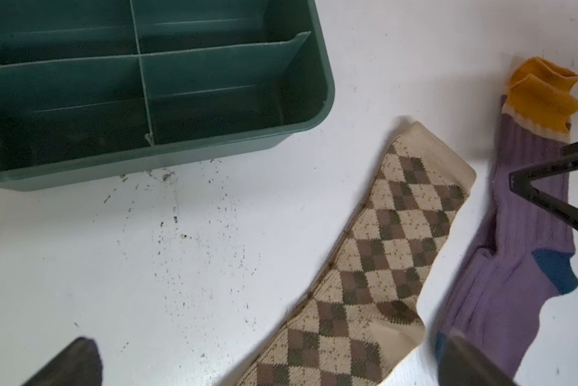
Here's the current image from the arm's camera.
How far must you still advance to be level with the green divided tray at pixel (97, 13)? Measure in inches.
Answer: 8.6 in
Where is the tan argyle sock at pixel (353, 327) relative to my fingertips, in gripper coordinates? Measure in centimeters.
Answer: 6.7 cm to the right / 14.5 cm down / 12.7 cm forward
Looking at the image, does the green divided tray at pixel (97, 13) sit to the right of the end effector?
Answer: nope
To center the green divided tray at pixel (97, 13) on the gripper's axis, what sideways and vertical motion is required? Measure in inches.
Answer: 5.0 in to the left / 2.5 in up
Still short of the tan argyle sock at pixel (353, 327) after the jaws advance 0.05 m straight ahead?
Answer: yep
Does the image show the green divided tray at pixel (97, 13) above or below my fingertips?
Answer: above
